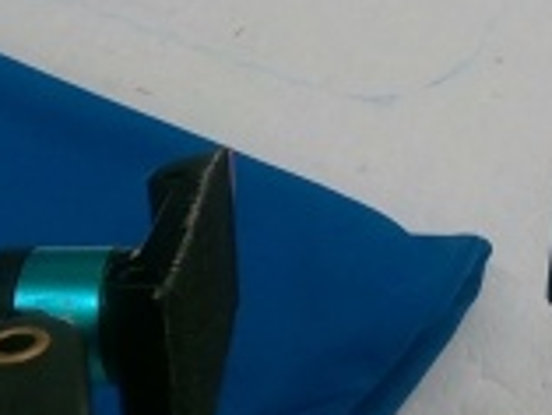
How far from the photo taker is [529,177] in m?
0.21

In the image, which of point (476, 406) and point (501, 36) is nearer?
point (476, 406)

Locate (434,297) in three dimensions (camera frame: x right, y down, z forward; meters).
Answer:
(0.037, 0.021, 0.178)

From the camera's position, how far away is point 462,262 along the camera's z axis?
0.602 feet

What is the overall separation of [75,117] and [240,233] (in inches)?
2.83

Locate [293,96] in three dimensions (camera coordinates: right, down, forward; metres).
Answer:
(0.006, -0.034, 0.238)

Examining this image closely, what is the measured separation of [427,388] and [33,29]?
191 mm

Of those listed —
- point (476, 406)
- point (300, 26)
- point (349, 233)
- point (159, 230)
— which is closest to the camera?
point (159, 230)

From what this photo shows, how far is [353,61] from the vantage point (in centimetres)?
24.5

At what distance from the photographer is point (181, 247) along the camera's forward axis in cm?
8.6

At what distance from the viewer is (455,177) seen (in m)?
0.21

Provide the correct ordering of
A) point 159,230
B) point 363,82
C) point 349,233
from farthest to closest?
point 363,82, point 349,233, point 159,230

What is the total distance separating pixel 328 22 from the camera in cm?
26.0

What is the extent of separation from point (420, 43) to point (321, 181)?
2.58 inches

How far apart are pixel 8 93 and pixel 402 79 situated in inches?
4.94

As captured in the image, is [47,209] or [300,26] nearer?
[47,209]

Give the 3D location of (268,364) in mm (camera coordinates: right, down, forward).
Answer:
(-1, 35, 174)

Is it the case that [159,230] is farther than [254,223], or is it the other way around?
[254,223]

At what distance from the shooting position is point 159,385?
8.1 centimetres

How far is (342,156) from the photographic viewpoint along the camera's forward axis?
220 millimetres

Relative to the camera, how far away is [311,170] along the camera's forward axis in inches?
8.57

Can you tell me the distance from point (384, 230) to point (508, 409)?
52mm

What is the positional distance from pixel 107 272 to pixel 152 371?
0.01 m
